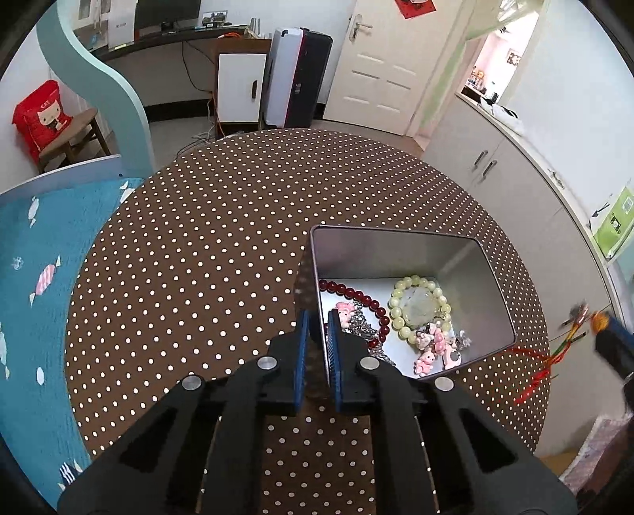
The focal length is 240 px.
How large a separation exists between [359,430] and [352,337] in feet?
0.330

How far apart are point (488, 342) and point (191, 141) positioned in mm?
1849

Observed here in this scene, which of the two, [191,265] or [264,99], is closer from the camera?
[191,265]

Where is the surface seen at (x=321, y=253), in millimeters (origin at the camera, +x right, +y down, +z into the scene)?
(3, -1, 164)

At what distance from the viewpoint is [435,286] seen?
216 mm

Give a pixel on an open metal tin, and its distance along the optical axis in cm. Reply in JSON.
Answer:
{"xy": [396, 253], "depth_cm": 17.6}

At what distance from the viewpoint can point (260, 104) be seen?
124.6 cm

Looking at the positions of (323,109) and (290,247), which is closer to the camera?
(290,247)

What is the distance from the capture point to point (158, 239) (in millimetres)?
185

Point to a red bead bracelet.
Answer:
(357, 295)

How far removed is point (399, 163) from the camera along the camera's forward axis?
34.2 cm

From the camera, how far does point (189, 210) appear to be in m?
0.211

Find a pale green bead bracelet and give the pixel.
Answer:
(420, 305)

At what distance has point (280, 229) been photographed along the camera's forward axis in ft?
0.723

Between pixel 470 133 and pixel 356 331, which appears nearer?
pixel 356 331

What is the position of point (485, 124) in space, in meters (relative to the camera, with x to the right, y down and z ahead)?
(0.746, -0.580, 0.771)

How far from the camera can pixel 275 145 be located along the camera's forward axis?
11.71 inches

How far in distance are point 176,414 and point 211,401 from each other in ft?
0.045

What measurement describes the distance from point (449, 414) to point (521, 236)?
1.001 metres

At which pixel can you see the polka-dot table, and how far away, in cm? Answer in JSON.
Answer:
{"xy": [198, 277], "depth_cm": 17.7}

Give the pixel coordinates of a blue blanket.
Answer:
(32, 277)

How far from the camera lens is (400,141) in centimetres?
204.5
